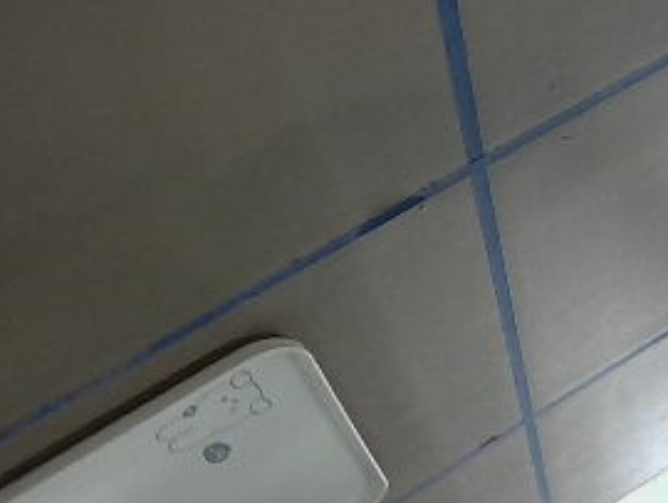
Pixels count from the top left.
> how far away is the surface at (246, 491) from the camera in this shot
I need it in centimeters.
I'd say 80.3 cm.
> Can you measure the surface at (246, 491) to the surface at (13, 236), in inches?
approx 13.7 in
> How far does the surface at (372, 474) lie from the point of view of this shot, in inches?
I'd say 34.7 in.
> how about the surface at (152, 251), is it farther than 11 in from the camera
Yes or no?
yes
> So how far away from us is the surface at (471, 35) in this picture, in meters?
Its depth is about 0.539 m.
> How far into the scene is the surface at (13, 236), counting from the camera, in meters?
Roughly 0.507 m from the viewpoint.
